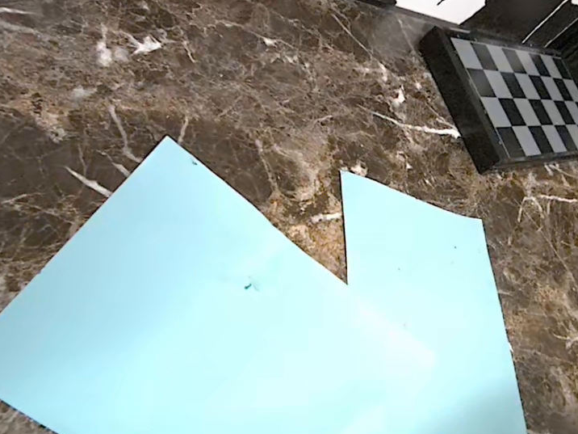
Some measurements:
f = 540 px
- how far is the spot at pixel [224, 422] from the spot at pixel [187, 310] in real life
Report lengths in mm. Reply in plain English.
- Between the spot at pixel [187, 310] and the spot at pixel [224, 422], the distance is 55 millimeters.
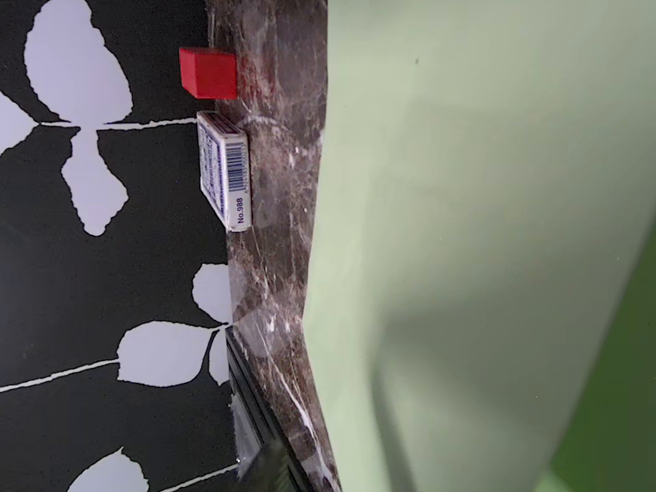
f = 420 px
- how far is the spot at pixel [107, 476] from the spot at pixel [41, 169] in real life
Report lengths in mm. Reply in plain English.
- Between the spot at pixel [41, 169] and the spot at pixel [107, 476], the distance is 303 millimeters.
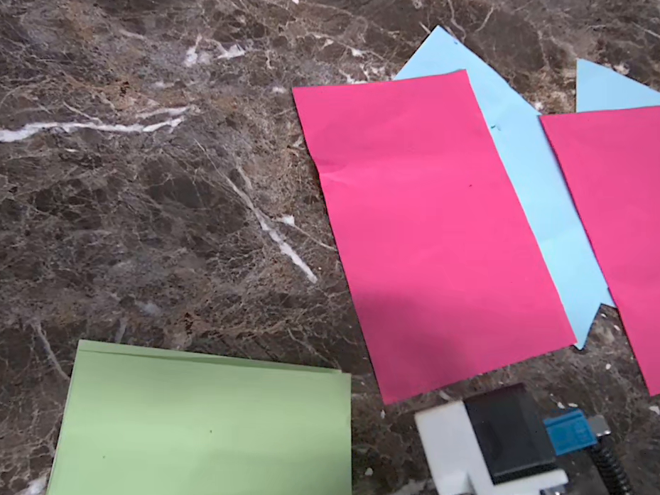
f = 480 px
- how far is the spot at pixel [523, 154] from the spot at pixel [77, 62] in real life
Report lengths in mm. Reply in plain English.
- Between the spot at pixel [77, 62] and the spot at pixel [523, 154], the distance is 325 millimeters.
